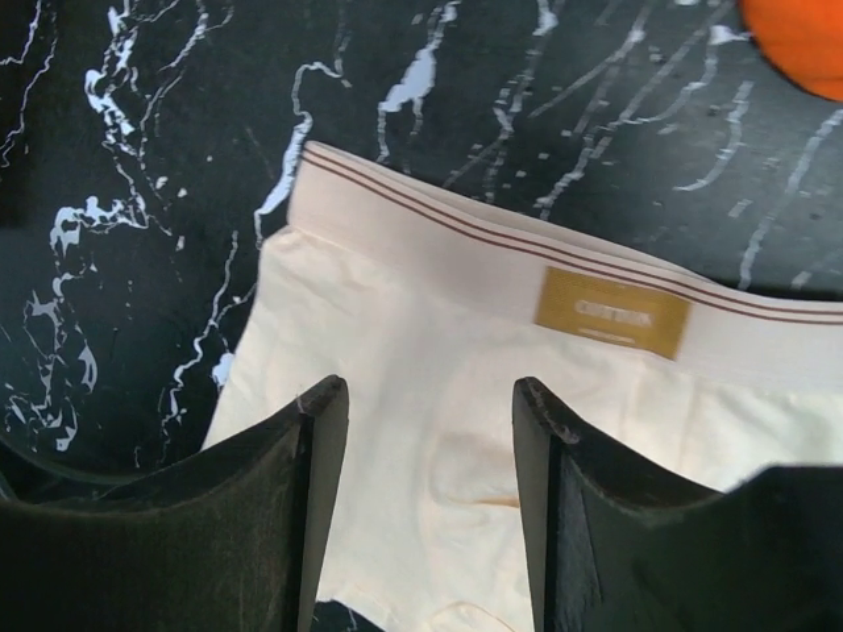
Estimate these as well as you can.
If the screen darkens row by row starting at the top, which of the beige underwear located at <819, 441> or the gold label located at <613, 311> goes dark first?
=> the gold label
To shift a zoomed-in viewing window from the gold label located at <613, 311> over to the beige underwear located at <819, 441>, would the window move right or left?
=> right
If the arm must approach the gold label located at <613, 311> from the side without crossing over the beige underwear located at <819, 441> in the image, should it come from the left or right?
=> left
